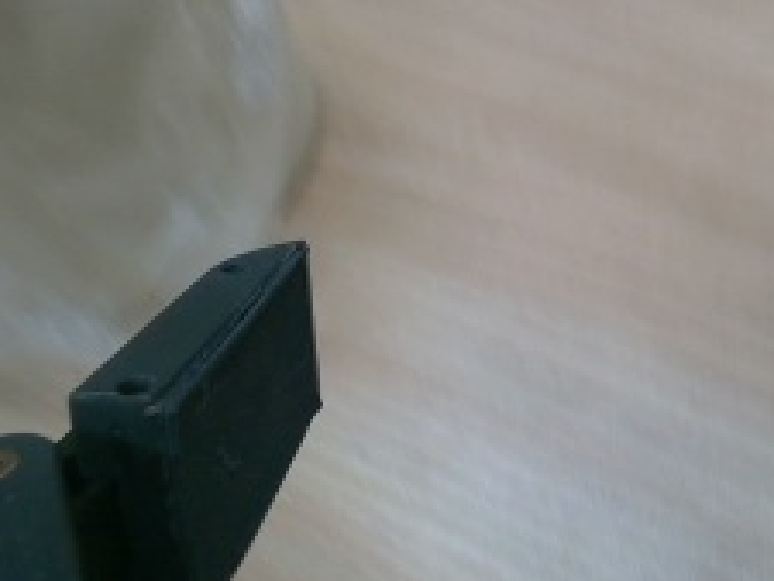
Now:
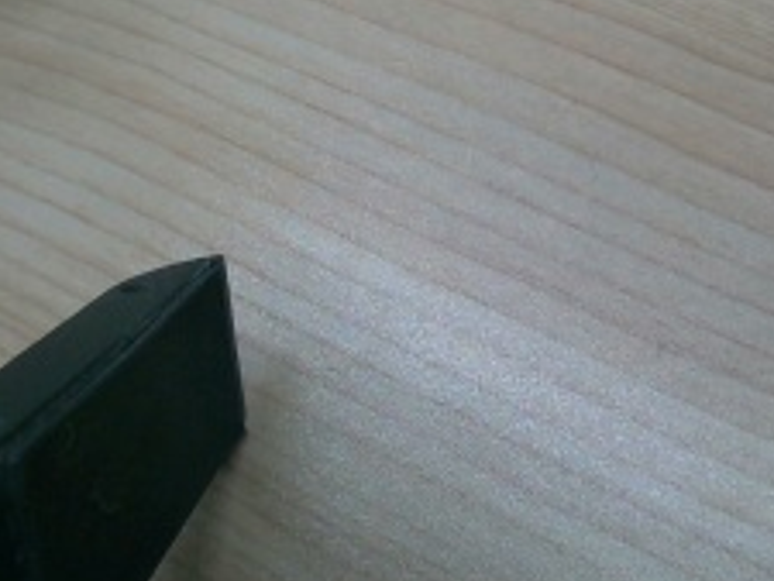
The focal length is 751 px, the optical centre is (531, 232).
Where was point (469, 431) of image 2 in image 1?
out of view
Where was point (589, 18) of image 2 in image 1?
[686, 291]
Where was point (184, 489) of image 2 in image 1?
on the gripper
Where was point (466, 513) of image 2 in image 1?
out of view
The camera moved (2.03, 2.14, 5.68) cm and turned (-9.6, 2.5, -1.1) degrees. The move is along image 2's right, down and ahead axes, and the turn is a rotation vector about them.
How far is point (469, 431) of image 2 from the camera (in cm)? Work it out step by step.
In image 1: out of view, so can't triangulate
Estimated depth ≈ 10.1 cm
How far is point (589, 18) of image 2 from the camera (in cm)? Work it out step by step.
In image 1: (686, 291)
Lens distortion: small
Corrected for the turn = (686, 291) rotated by (9.6, -2.5, 1.1) degrees = (652, 168)
Parallax in y = 168 - 18 = 150 px
Pixels from centre = 168 - 232 = -64 px
Depth = (focal length · move down - pixels from centre · move ahead) / parallax = (751 · 2.14 - (-64) · 5.68) / 150 = (1607.14 - (-363.52)) / 150 = 1970.66 / 150 = 13.1 cm
